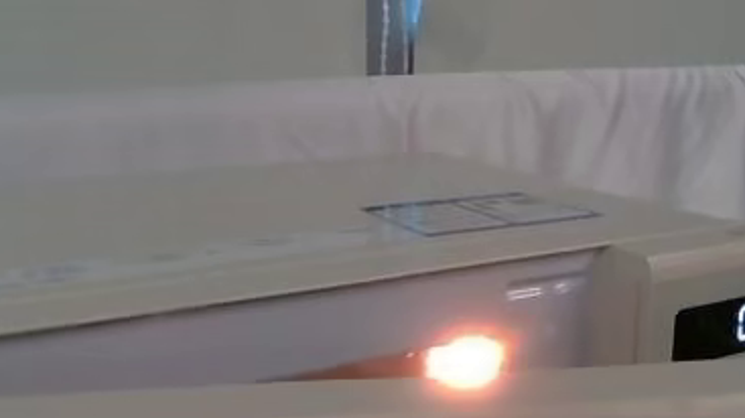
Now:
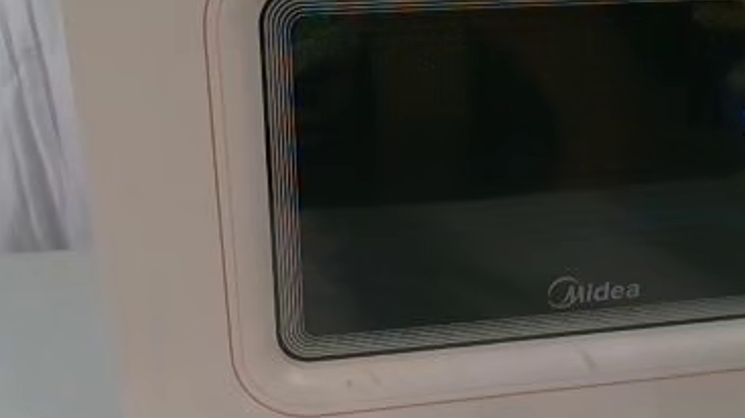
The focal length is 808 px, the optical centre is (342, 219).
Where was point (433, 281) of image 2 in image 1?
out of view
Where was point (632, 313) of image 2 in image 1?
out of view
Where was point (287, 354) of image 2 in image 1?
out of view
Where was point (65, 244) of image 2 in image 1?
out of view
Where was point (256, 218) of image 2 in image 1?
out of view
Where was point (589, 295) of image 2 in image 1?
out of view
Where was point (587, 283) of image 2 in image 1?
out of view
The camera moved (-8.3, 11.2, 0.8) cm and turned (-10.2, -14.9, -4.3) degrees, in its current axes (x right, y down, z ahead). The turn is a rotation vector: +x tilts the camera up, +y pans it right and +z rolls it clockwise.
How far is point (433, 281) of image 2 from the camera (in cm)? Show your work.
Match in image 1: out of view, so can't triangulate
Depth ≈ 27.4 cm
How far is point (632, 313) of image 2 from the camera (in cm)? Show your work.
Match in image 1: out of view, so can't triangulate
Depth ≈ 29.2 cm
